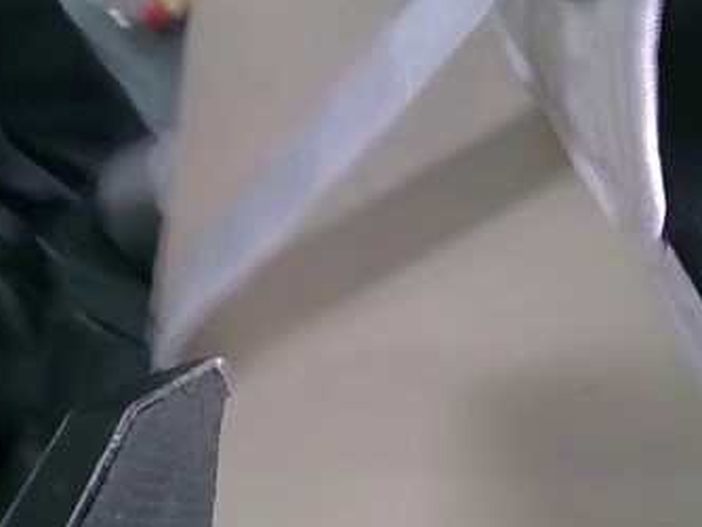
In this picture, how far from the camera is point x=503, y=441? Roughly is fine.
14 centimeters
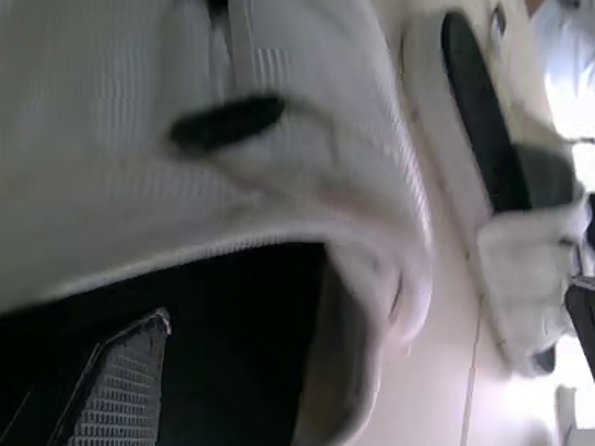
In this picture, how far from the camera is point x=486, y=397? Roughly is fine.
36 centimeters
